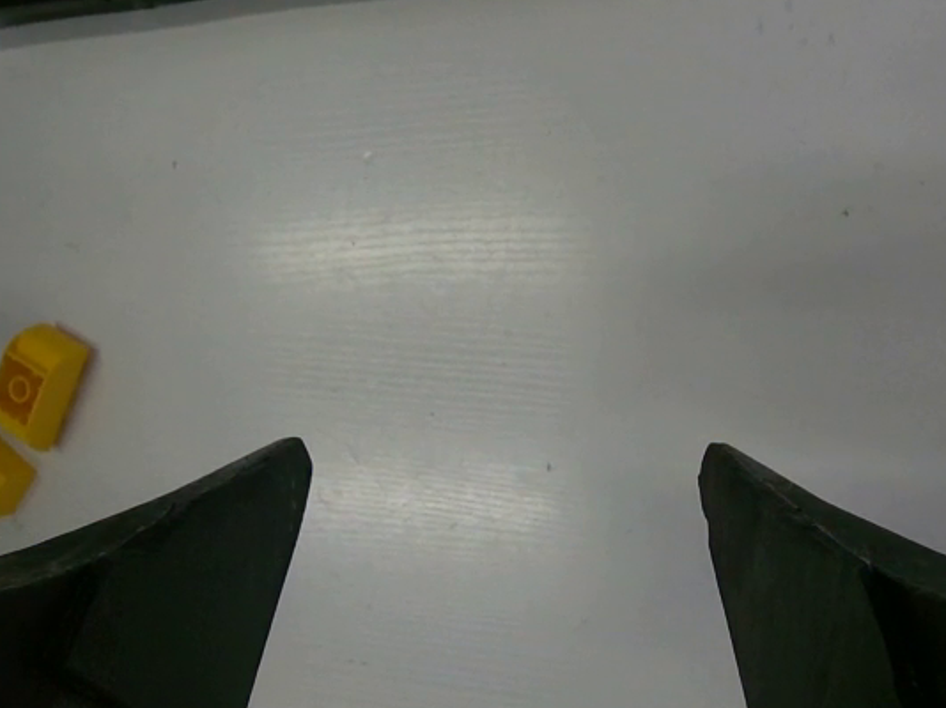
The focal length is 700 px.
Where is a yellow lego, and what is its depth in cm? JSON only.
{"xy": [29, 402], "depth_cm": 36.4}
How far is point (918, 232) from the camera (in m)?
0.27
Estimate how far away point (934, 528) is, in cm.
27.6
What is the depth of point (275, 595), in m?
0.13
